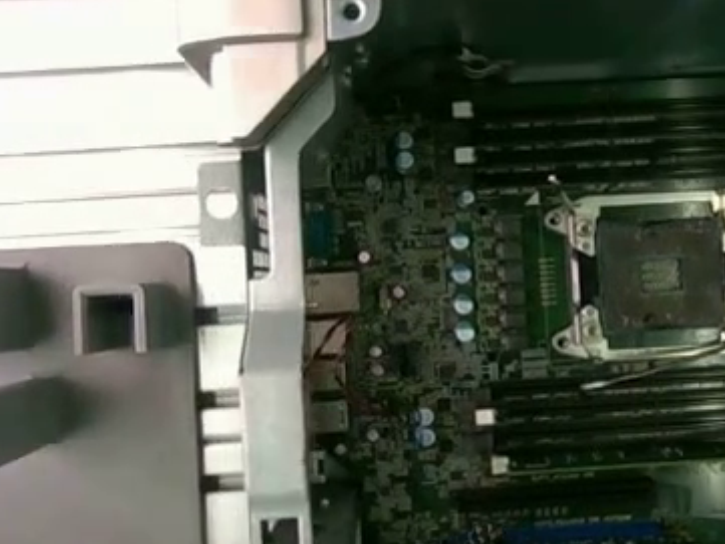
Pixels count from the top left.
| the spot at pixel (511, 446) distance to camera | 14 inches. |
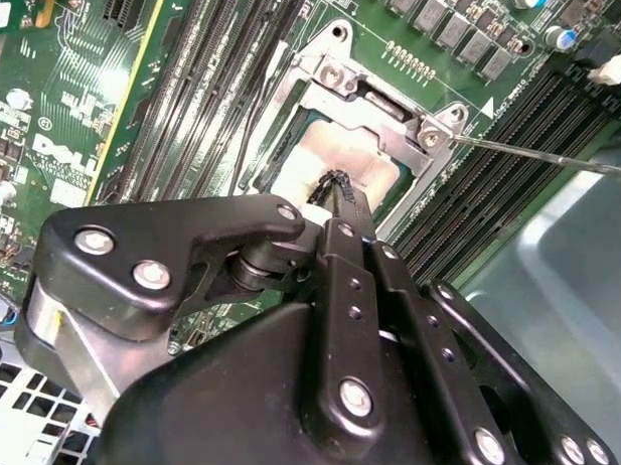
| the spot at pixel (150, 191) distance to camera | 7 inches. |
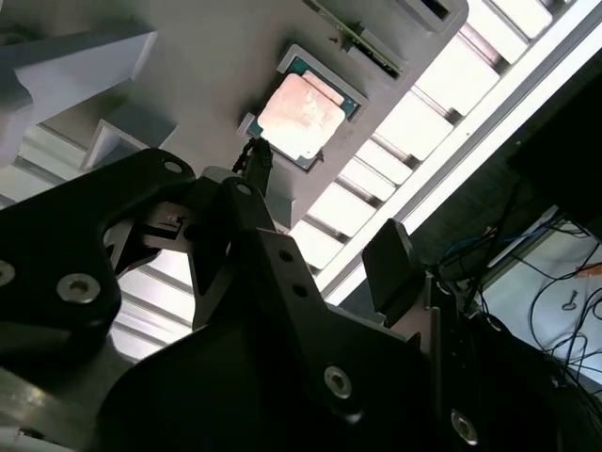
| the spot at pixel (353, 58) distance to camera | 8 inches. |
